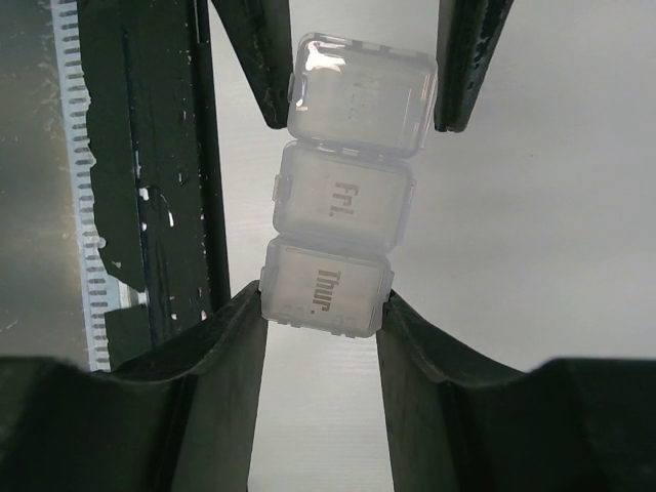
### Ranking the spot at pixel (381,18) and the spot at pixel (249,18) by distance from the camera, which comes out farther?
the spot at pixel (381,18)

### Ranking the spot at pixel (217,374) and the spot at pixel (316,201) by distance from the camera, which comes out farther?
the spot at pixel (316,201)

### Ranking the spot at pixel (267,376) and the spot at pixel (278,245) by distance from the camera, which comes out farther?
the spot at pixel (267,376)

### Please report the distance between the lens and the spot at pixel (117,196). (in centimetres)
36.0 centimeters

